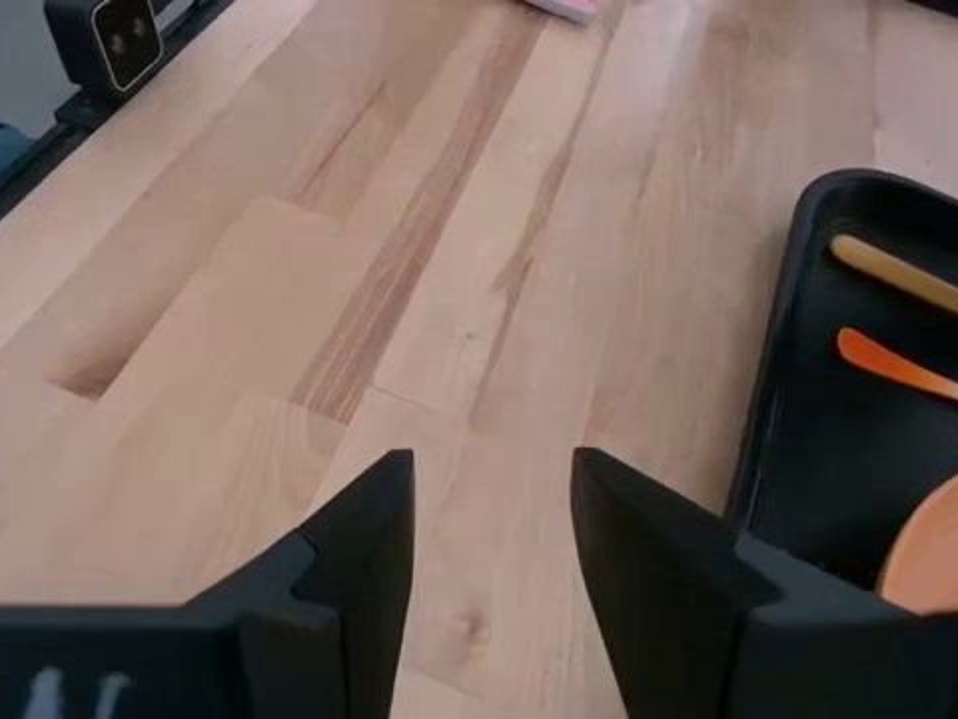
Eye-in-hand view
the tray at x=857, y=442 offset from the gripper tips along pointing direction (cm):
17
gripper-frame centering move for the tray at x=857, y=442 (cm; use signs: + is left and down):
-18, 8
